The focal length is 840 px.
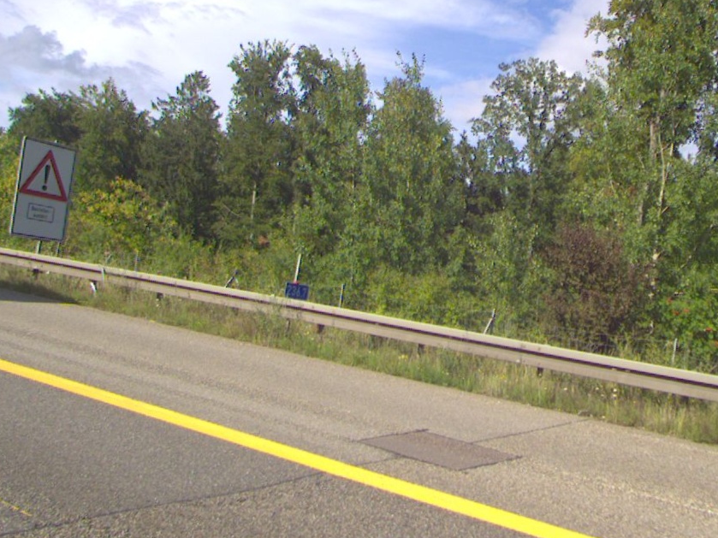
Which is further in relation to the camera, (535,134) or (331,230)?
(535,134)

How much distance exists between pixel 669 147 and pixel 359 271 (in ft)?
36.9

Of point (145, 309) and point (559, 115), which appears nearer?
point (145, 309)

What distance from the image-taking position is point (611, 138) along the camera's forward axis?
2148 cm

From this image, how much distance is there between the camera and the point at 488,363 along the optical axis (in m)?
11.9

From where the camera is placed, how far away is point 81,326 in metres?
13.0

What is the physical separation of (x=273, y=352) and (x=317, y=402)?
3830mm

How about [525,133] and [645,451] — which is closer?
[645,451]

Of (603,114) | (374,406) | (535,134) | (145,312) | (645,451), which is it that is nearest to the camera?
(645,451)

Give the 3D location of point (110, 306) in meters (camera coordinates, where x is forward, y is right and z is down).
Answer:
(16.13, -4.50, 0.66)

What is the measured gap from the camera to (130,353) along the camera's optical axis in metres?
10.8

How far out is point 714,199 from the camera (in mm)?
21497

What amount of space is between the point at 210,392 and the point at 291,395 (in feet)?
2.87

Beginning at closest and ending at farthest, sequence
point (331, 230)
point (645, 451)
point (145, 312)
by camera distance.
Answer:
point (645, 451)
point (145, 312)
point (331, 230)

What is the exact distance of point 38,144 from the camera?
18580 millimetres

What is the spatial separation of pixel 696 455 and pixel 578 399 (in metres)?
2.34

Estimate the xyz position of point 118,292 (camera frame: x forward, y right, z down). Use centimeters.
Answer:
(1613, -436, 42)

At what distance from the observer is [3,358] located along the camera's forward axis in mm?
9280

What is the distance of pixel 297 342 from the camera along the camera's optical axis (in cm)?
1329

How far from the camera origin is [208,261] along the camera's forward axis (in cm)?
3041

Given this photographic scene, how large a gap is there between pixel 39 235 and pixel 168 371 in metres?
10.2

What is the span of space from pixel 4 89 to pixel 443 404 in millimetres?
13081

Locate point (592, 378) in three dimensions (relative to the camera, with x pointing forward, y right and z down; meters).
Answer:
(11.11, 3.15, 1.42)
